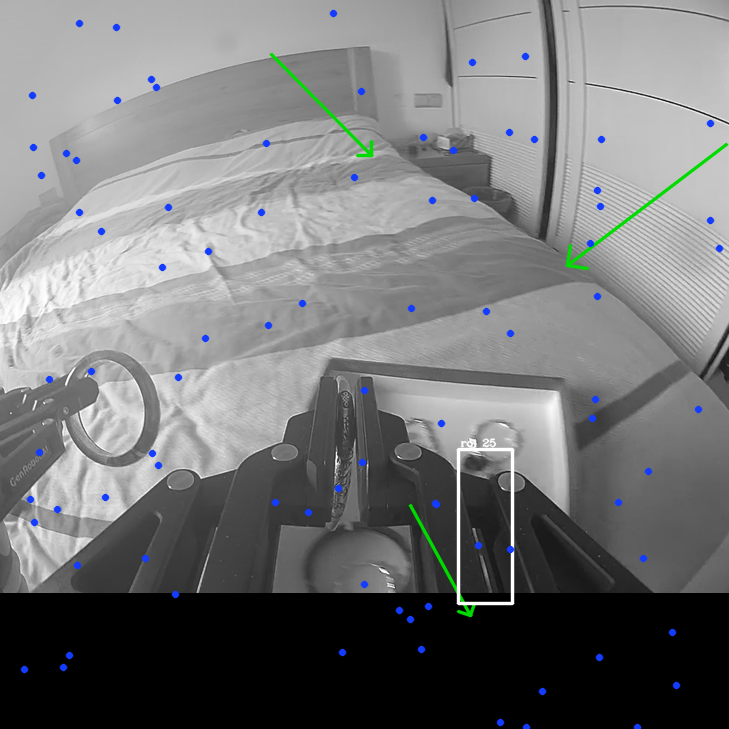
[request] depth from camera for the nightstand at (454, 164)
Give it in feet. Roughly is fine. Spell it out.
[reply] five feet
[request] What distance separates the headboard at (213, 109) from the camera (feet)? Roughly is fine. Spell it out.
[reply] four feet
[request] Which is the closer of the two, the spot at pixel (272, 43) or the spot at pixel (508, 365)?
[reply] the spot at pixel (508, 365)
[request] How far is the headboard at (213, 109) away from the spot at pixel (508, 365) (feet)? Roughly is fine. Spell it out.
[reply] six feet
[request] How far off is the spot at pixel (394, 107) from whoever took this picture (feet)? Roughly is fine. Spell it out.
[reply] five feet
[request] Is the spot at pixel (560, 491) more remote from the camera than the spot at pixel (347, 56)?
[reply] no
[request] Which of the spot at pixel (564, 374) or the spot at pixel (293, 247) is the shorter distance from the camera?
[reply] the spot at pixel (564, 374)
